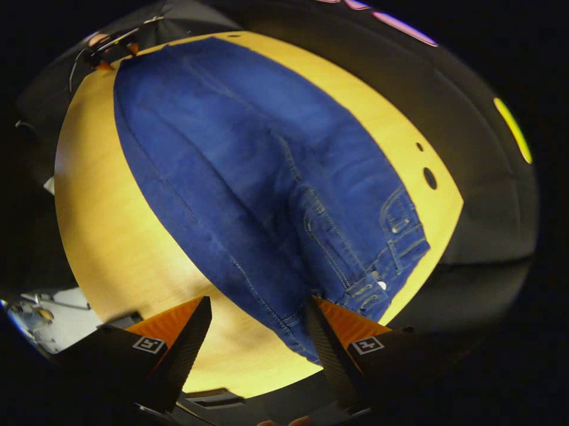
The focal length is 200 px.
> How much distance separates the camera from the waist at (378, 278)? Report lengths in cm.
around 22.0 cm
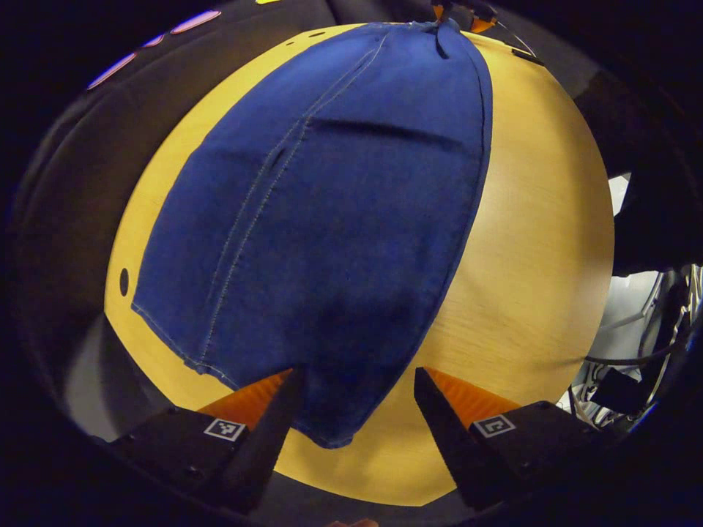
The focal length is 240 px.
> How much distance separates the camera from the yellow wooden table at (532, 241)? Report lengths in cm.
around 13.8 cm
